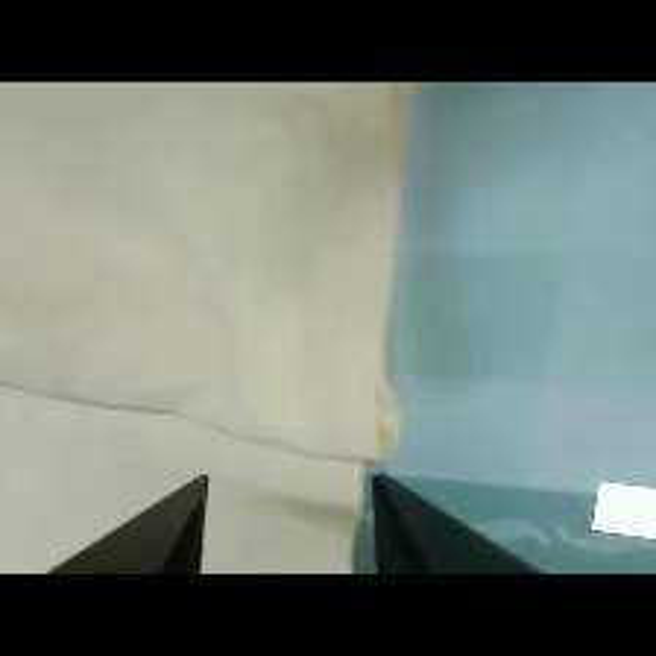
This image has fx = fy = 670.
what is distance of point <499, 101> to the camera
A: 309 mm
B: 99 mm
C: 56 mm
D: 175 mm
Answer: D
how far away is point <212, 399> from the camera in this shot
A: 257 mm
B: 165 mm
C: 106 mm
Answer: A
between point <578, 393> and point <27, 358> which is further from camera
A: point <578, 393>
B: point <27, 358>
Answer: B
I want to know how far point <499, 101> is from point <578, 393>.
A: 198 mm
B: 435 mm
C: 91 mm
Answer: C
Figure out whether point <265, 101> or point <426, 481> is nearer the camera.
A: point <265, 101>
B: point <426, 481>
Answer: A
